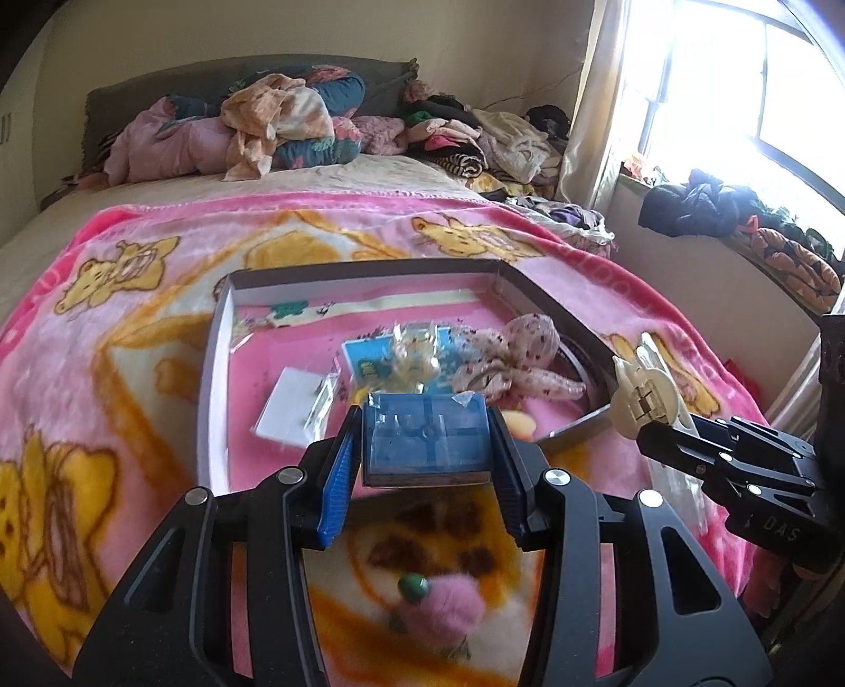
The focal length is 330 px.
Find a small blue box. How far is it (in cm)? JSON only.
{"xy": [424, 438], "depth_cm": 9.9}
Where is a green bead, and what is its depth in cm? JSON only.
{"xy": [412, 586], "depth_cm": 11.5}
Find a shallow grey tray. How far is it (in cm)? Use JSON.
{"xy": [211, 359], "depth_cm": 17.9}
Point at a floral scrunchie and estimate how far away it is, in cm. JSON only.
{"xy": [512, 359], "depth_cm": 24.1}
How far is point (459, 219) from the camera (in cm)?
60.7
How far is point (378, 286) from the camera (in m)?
0.325
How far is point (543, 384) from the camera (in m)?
0.211
